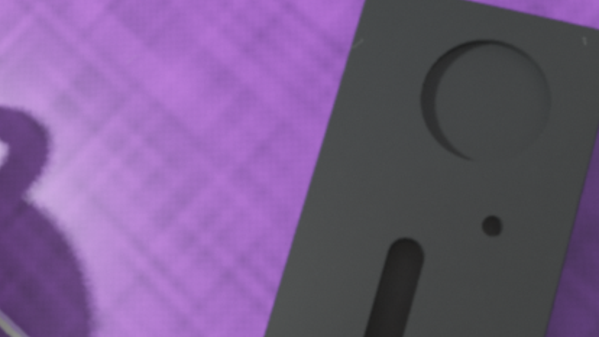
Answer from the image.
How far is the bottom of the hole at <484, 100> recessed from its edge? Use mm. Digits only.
3

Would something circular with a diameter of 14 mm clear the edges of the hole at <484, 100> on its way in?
Yes

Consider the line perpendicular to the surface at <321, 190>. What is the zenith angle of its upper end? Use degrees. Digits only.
0

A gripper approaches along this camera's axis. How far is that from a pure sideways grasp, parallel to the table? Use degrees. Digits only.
78

